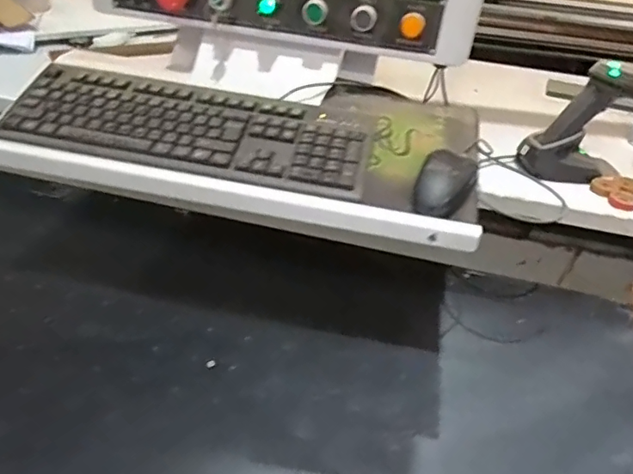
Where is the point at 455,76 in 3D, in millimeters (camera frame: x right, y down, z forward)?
(283, -327, 1067)

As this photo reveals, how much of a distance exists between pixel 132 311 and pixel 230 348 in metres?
0.134

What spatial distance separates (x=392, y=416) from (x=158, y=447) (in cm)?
24.6

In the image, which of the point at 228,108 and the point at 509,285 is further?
the point at 509,285

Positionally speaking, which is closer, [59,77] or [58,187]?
[59,77]

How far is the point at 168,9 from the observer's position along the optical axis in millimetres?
672

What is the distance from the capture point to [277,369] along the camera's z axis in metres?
0.611

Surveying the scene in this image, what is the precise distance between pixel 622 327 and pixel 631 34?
1.483m

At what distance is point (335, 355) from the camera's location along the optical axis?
63.6 cm

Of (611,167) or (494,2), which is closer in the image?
(611,167)

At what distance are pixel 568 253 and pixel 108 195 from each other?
2.858 feet

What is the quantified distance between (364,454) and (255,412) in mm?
123

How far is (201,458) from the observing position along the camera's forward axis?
0.513 meters

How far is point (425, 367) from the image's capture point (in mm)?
635

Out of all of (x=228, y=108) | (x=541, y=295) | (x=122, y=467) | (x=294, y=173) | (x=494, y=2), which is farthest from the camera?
(x=494, y=2)

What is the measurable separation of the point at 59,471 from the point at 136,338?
0.168m

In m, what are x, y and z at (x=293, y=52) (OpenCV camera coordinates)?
(-0.031, -0.251, 0.713)

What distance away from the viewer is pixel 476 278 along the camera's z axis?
783 mm

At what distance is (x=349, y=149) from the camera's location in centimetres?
60.3

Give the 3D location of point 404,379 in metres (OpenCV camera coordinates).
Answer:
(0.104, 0.167, 0.616)

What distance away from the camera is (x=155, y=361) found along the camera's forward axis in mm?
601

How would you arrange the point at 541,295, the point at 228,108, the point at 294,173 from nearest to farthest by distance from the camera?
1. the point at 294,173
2. the point at 228,108
3. the point at 541,295

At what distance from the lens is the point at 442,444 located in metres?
0.551
